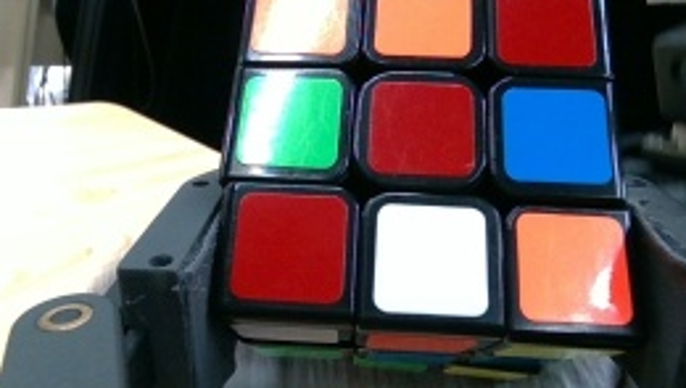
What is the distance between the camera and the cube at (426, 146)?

About 87 mm.

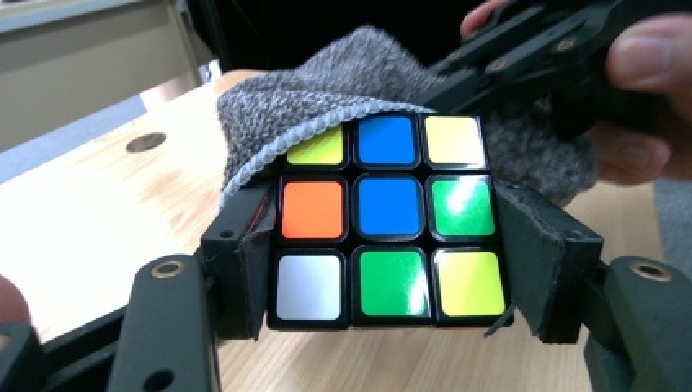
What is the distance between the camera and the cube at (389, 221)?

About 90 mm.

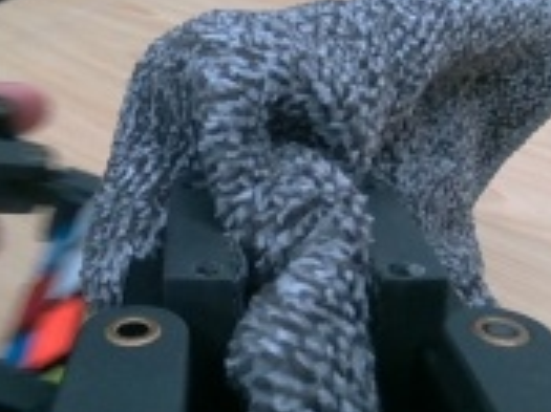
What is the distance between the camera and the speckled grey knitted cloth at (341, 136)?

About 90 mm.

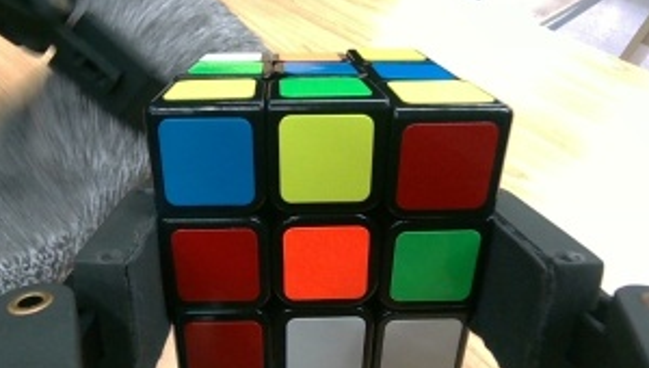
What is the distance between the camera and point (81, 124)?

About 202 mm.

